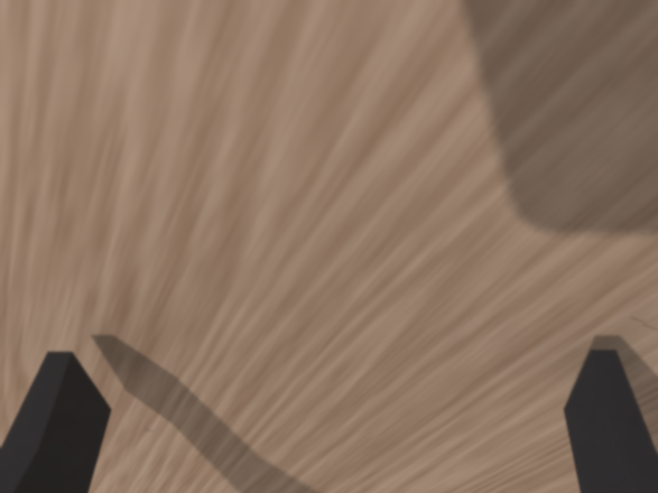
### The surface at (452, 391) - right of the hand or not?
yes

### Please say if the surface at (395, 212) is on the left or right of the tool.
right

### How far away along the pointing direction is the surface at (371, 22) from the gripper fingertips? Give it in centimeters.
around 0.7 centimeters

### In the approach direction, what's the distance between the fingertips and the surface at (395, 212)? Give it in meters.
around 0.007 meters

